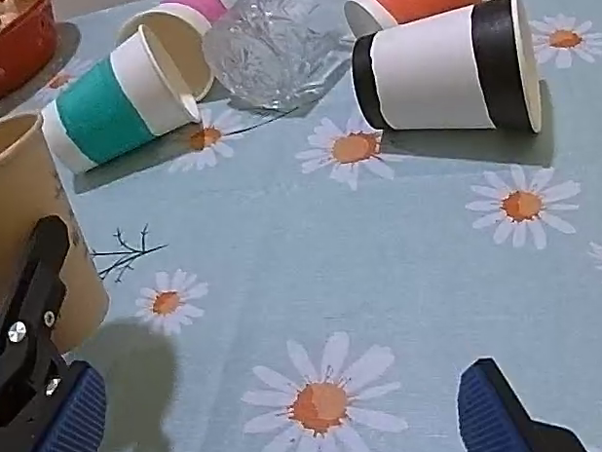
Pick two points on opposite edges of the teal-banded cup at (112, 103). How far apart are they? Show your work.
Actual size ≈ 6.0 cm
Opposite edges: (94, 66), (135, 148)
Size in pixels = sqrt((135 - 94)^2 + (148 - 66)^2) = 92 px
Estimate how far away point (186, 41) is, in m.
0.390
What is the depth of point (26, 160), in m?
0.199
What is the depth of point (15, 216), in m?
0.197
